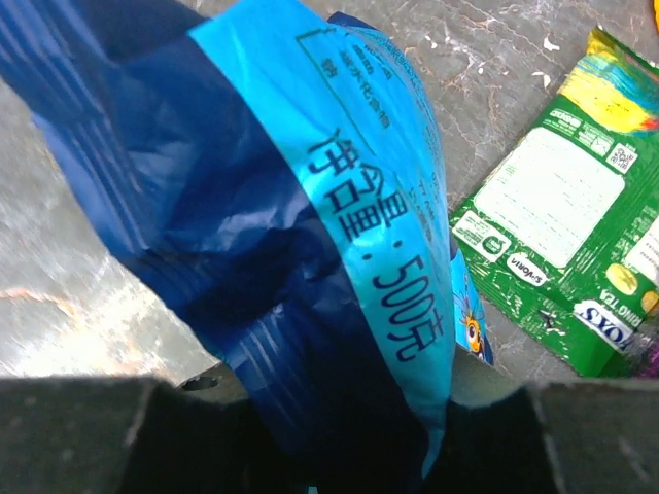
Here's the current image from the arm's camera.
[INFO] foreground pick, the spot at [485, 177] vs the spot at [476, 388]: The spot at [476, 388]
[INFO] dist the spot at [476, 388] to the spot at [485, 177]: 7.7 in
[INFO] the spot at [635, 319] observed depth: 8.6 in
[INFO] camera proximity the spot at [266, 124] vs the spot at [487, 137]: The spot at [266, 124]
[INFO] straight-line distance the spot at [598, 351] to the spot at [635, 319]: 1.0 in
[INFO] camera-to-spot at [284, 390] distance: 2.4 in
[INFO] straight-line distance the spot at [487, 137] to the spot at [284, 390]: 8.9 in
